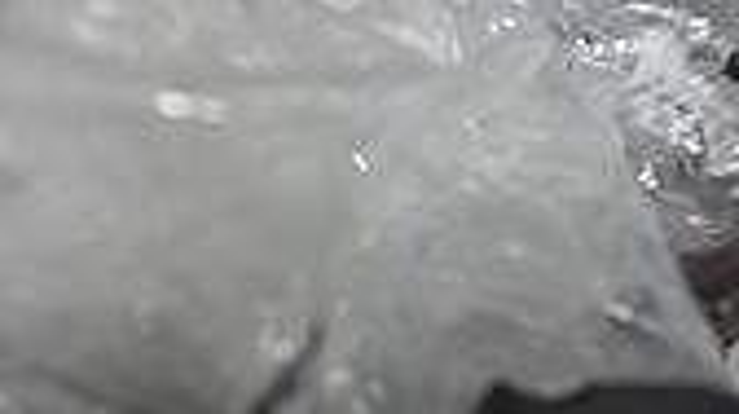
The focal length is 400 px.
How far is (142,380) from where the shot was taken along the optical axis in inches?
5.76

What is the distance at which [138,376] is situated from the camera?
14.6cm

